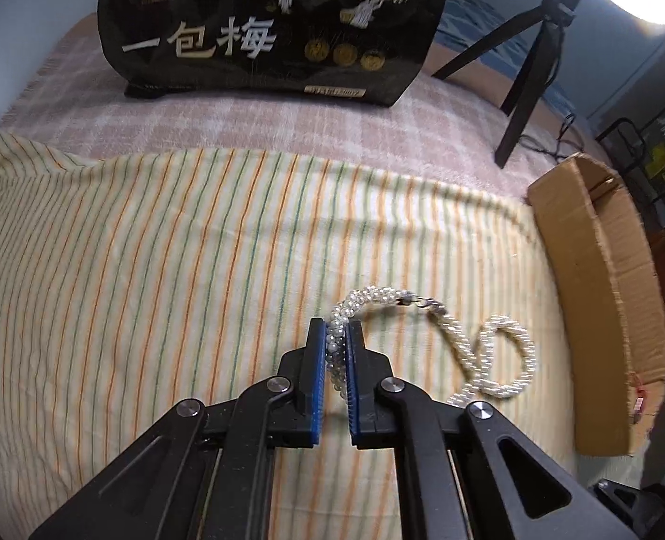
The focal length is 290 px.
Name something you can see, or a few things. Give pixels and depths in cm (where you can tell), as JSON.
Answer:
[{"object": "necklace", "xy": [482, 348]}, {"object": "striped cloth", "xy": [143, 264], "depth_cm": 12.7}]

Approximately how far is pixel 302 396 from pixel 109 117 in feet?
0.76

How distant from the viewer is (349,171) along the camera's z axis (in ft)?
0.56

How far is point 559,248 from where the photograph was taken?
182mm

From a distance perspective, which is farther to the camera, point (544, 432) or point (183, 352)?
point (544, 432)

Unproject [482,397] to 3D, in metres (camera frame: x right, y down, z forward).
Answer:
(0.090, 0.079, 0.147)

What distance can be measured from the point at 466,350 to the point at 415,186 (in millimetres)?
108

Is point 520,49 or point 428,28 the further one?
point 520,49

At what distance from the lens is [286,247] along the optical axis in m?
0.15

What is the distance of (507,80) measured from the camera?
0.32 m

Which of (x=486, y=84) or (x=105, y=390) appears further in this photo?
(x=486, y=84)

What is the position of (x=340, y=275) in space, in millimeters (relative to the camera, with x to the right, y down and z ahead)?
(4, 3, 152)

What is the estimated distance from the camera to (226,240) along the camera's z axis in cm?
14.2

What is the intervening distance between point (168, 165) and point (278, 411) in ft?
0.49

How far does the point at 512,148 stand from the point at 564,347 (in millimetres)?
188

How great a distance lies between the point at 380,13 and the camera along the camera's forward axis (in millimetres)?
131

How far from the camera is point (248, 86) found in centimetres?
17.4

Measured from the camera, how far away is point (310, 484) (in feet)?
0.38
